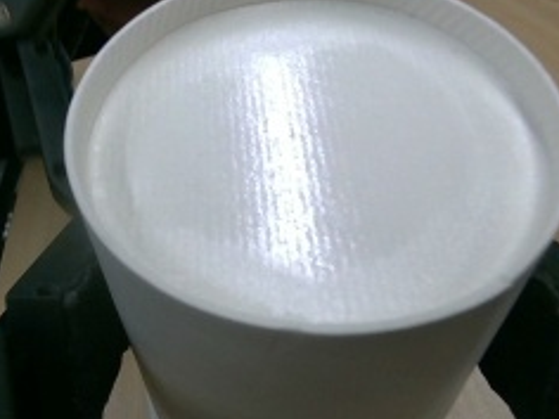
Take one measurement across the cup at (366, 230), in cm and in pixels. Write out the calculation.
True size ≈ 5.3 cm
Opposite edges: (88, 230), (555, 230)
Size in the image = 555 - 88 = 467 px
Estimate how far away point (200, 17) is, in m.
0.080
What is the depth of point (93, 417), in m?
0.076
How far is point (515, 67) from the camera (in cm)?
7.0
